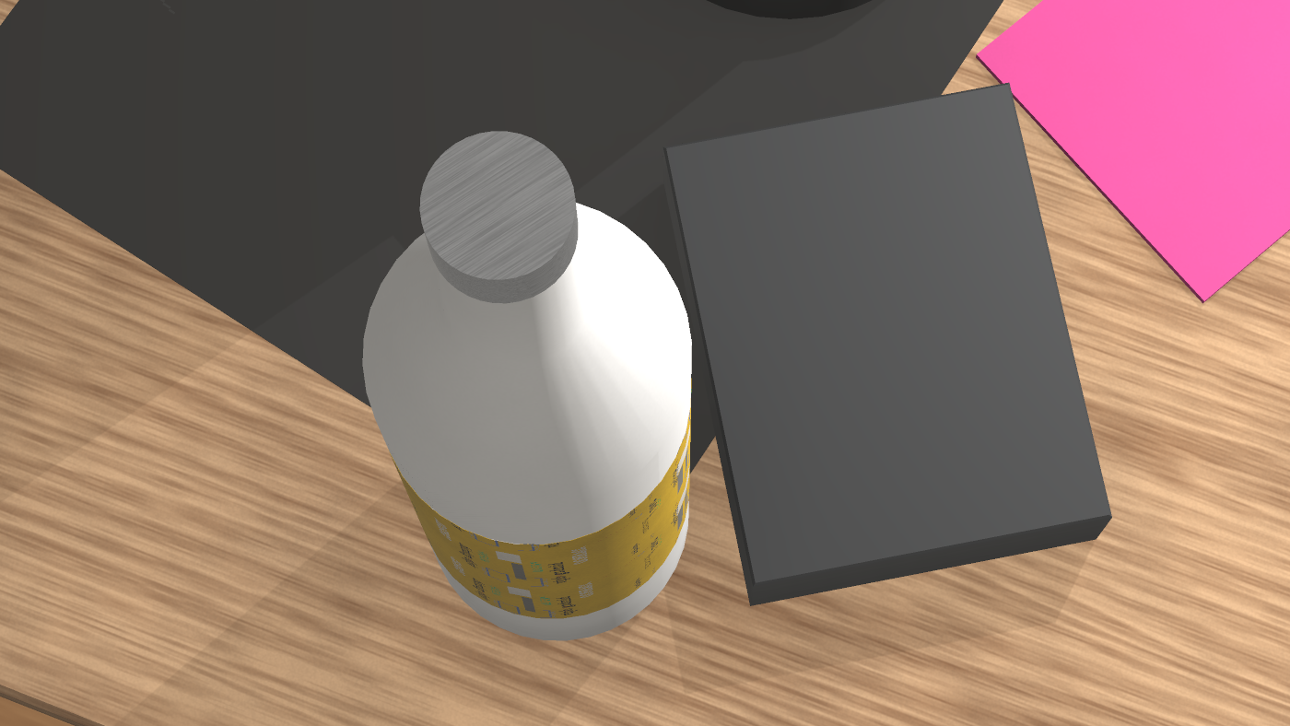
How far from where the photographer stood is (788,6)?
2.885ft

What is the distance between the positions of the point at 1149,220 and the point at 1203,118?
37mm

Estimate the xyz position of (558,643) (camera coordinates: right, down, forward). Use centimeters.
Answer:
(-2.5, 8.1, 84.8)

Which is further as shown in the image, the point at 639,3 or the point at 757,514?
the point at 639,3

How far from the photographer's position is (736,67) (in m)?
0.89

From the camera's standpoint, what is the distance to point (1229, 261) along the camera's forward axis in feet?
2.86

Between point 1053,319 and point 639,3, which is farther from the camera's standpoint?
point 639,3

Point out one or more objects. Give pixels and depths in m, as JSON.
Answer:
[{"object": "bottle", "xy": [534, 393], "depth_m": 0.631}]

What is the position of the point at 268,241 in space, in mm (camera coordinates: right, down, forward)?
(-113, -36, 878)

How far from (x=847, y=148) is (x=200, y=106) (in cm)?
19.8

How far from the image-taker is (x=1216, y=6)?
35.06 inches

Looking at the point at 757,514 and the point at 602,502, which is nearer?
the point at 602,502

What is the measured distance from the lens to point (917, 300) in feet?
2.74

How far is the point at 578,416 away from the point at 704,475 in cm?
22.0

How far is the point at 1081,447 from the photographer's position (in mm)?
824

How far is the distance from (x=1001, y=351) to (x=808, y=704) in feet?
0.38

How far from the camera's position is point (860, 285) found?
83.7cm

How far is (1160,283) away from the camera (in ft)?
2.86
